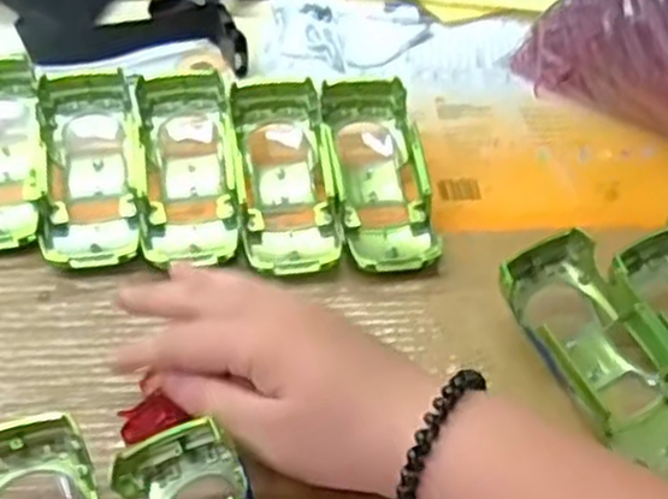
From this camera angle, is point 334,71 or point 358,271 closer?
point 358,271

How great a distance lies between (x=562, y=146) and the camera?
0.573 m

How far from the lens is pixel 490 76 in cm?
63.2

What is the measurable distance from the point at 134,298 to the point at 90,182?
0.146 metres

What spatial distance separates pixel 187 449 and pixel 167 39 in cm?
40.4

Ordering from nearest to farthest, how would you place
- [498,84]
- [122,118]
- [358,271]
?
1. [358,271]
2. [122,118]
3. [498,84]

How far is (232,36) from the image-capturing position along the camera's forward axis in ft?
2.033

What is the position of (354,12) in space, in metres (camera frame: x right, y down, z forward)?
(0.017, -0.175, 0.691)

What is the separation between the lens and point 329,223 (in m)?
0.500

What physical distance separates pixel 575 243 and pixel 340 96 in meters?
0.184

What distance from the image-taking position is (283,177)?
0.535 metres

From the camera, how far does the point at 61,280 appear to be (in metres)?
0.477

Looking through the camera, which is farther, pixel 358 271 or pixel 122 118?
pixel 122 118

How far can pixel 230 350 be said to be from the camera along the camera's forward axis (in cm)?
35.8

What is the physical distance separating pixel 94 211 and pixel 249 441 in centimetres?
21.7

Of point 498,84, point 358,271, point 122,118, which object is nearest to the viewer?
point 358,271

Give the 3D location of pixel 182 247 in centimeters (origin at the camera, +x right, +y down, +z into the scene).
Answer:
(-8.1, 0.0, 48.4)

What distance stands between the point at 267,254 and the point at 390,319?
7.7cm

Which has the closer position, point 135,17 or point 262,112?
point 262,112

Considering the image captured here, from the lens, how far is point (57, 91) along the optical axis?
0.548 meters

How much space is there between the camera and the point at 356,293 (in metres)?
0.472

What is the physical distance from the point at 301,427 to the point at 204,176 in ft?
0.772

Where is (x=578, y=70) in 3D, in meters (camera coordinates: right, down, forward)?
(0.160, -0.116, 0.586)
